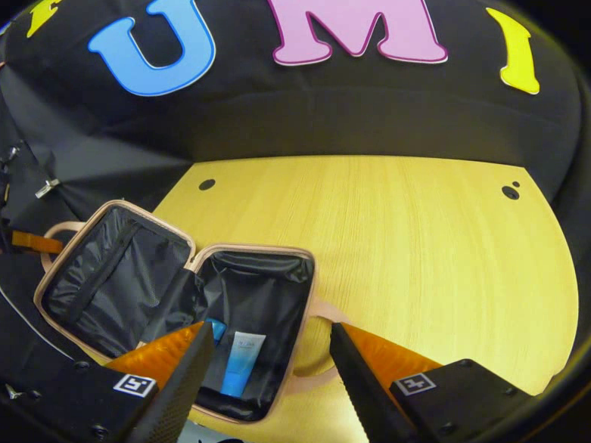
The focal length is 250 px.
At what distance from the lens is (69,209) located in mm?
628

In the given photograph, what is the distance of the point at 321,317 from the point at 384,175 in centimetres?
42.1

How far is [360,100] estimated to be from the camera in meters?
0.474

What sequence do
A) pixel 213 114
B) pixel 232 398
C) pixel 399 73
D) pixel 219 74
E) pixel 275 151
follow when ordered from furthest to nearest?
1. pixel 275 151
2. pixel 213 114
3. pixel 219 74
4. pixel 399 73
5. pixel 232 398

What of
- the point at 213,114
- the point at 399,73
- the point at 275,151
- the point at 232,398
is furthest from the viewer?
the point at 275,151

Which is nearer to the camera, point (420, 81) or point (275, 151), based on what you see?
point (420, 81)

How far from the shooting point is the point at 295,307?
0.376 metres

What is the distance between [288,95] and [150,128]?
17.70 inches

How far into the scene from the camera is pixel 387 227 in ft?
1.555

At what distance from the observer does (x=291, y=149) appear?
657 mm

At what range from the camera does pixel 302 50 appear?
0.381 m

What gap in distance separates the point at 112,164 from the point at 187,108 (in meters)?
0.419

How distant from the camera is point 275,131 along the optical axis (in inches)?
23.72

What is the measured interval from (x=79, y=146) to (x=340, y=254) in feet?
3.058

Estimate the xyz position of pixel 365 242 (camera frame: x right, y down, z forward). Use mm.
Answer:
(139, 46, 464)

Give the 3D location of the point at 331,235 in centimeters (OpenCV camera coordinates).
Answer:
(7.4, 3.2, 49.5)

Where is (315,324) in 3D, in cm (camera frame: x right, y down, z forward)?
(3.7, 19.6, 37.6)

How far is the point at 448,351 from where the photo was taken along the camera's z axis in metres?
0.273

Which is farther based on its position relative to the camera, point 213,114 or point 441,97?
point 213,114

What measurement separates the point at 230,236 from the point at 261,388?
384 millimetres

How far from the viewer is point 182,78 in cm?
44.6

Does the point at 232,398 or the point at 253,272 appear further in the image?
the point at 253,272

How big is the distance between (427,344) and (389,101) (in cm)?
54.4
